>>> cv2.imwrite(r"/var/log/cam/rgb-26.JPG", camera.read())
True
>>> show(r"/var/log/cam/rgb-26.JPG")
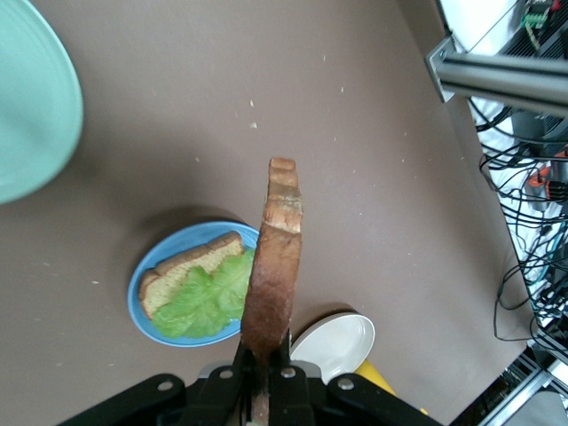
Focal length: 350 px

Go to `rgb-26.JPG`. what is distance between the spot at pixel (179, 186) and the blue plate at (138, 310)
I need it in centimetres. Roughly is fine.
17 centimeters
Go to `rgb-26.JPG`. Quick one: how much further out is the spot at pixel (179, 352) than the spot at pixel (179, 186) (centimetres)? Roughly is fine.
13 centimeters
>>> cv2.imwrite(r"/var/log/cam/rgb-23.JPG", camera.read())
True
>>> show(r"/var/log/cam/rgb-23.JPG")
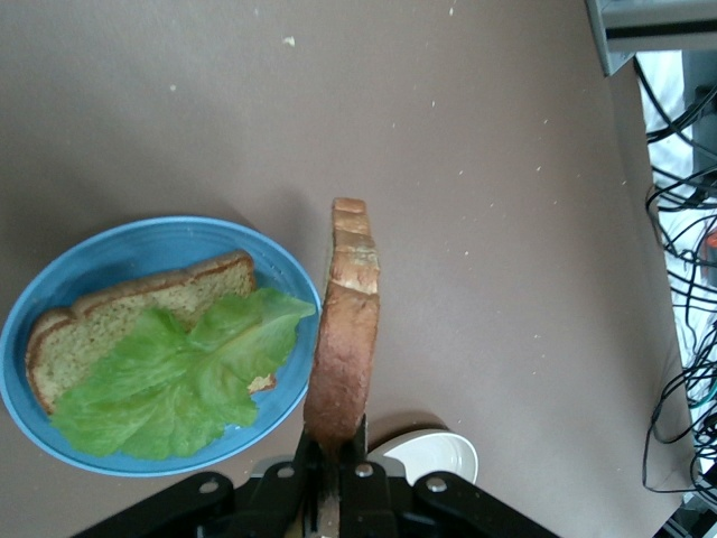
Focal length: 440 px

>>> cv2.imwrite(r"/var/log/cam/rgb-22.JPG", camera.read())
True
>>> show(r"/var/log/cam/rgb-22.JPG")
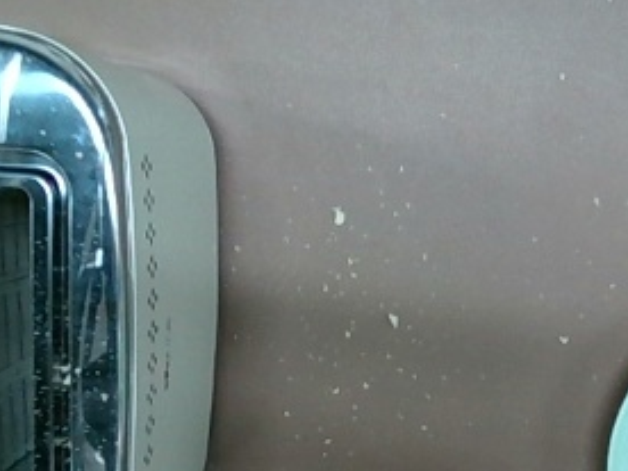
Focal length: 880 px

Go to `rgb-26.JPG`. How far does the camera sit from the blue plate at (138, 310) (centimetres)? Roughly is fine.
43 centimeters
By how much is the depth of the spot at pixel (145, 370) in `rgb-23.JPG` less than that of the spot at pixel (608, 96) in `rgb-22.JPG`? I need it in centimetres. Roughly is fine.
20 centimeters
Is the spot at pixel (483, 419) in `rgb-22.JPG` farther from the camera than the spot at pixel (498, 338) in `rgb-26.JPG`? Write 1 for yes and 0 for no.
0
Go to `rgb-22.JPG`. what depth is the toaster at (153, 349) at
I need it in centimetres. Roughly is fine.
36 centimeters
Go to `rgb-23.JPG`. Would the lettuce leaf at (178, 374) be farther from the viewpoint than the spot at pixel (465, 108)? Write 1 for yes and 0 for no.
0
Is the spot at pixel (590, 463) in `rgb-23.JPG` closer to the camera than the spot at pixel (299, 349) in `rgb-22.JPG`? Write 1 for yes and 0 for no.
0
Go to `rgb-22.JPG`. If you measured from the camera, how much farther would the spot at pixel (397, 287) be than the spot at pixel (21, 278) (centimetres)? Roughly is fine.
12 centimeters
